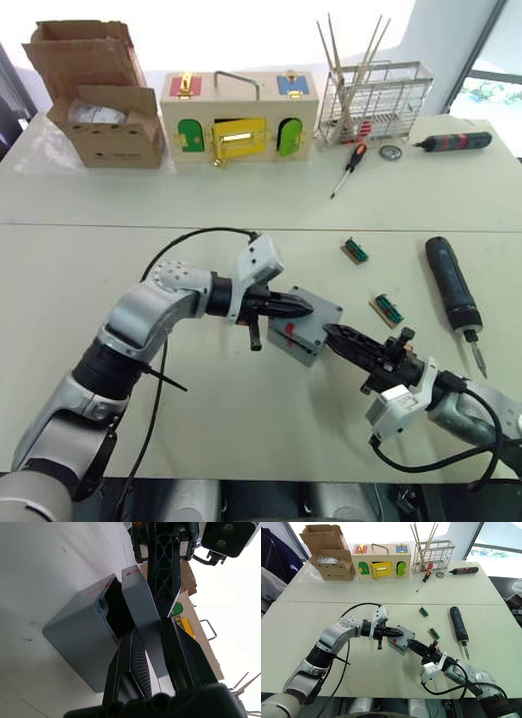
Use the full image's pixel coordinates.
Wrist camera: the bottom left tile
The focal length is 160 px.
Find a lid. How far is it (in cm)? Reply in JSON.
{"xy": [140, 601], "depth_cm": 8.7}
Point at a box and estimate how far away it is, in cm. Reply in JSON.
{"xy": [81, 640], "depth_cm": 10.7}
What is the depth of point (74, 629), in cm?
10.3
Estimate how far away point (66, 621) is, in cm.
10.2
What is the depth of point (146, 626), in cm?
9.4
